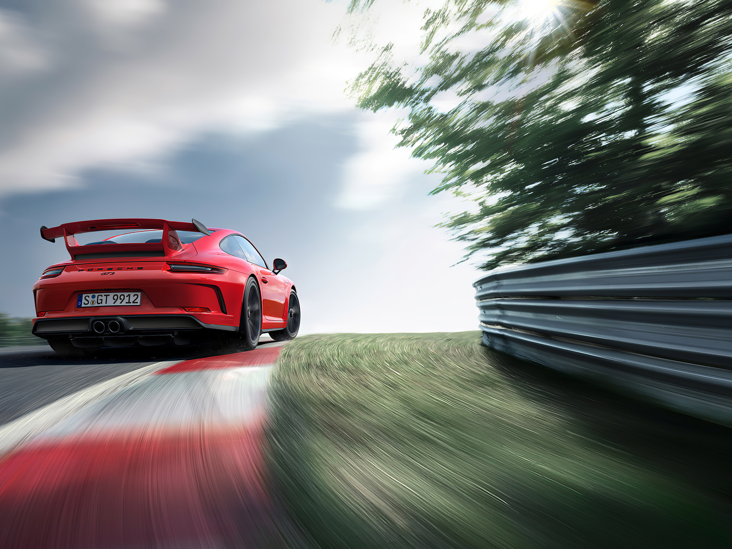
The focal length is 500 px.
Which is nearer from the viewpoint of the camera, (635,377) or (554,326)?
(635,377)

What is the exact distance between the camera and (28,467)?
1.74 meters

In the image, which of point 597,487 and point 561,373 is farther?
point 561,373

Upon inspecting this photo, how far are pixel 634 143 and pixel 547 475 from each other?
239 cm

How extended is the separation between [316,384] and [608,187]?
2319mm

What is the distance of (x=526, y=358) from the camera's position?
430cm

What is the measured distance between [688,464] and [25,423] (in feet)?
9.07

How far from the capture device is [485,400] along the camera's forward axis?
9.32 feet

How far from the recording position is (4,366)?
4.20 meters

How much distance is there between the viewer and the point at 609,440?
82.2 inches

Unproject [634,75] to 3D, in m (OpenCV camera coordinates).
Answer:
(1.61, -1.20, 3.15)

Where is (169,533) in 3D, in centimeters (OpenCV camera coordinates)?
(-52, 69, 130)

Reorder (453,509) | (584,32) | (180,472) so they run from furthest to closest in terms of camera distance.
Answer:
(584,32) > (180,472) > (453,509)

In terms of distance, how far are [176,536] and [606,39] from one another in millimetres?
3542

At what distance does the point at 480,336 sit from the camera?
7251 mm

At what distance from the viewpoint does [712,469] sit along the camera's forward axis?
5.78ft

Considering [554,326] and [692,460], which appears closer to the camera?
[692,460]

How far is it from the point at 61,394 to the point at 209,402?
3.19 feet

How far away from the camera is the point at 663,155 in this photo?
3036 mm

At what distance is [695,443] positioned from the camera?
201 cm

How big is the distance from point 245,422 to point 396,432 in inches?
28.6

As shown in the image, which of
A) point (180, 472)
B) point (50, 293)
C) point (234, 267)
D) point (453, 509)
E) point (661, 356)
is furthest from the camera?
point (234, 267)

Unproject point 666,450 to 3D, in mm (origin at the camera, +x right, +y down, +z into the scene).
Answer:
(1116, 657, 1954)
